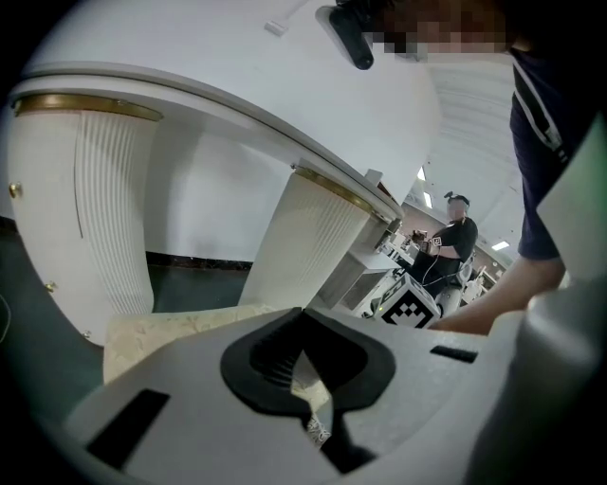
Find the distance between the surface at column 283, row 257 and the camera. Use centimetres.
42.9 centimetres.
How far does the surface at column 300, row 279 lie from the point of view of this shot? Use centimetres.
45.6 centimetres.
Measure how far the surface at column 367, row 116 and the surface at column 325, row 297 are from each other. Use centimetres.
146.5 centimetres.
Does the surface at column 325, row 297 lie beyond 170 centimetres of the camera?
Nope.
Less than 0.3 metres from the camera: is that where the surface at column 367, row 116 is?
Nope.
